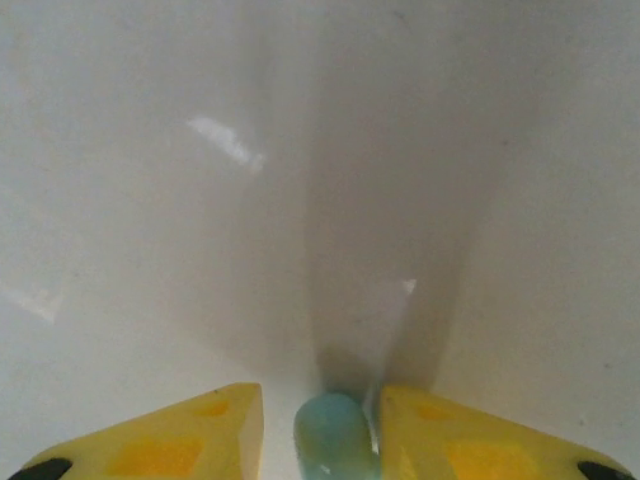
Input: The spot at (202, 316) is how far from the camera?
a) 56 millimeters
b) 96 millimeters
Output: b) 96 millimeters
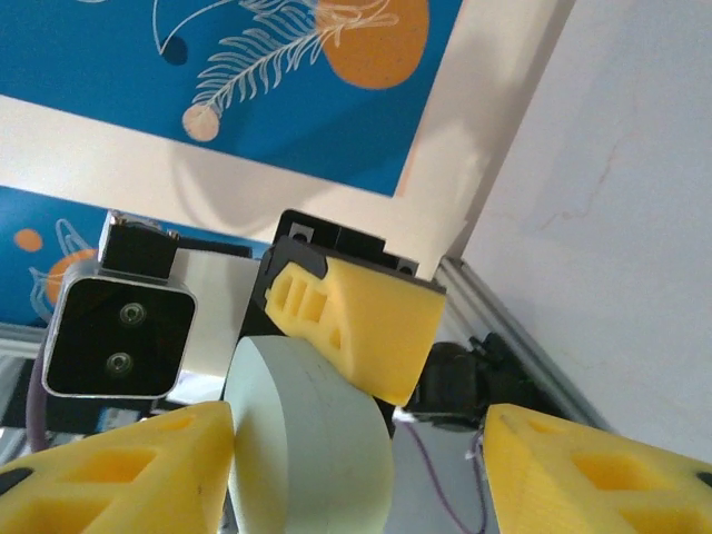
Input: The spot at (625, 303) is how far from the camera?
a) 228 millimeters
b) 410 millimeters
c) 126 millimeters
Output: b) 410 millimeters
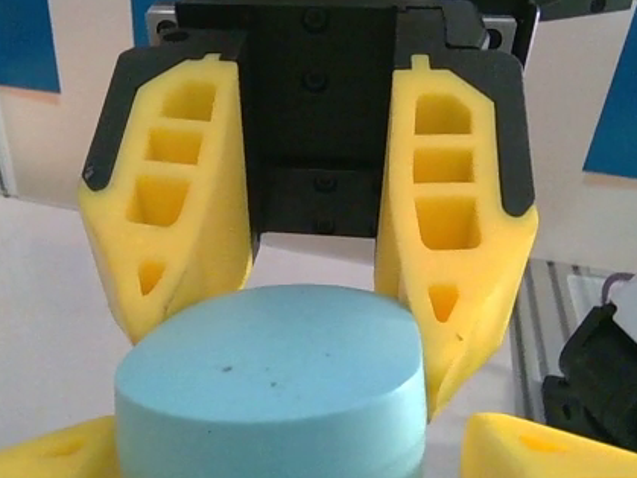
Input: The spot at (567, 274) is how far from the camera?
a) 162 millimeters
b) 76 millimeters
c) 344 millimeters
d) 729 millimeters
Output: d) 729 millimeters
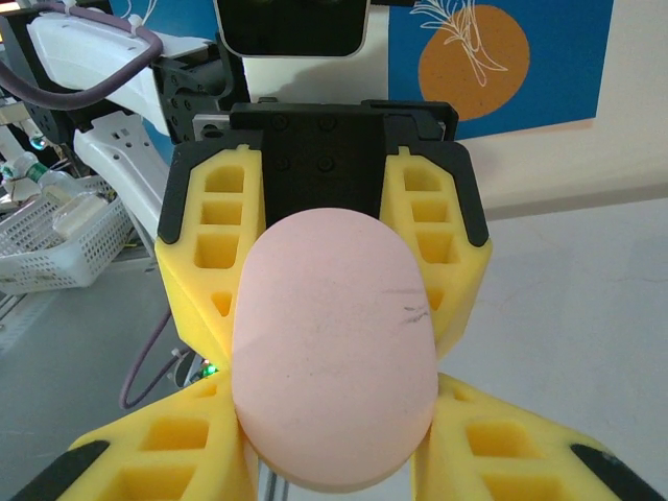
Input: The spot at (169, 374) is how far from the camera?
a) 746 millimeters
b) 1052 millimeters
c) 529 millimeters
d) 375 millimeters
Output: c) 529 millimeters
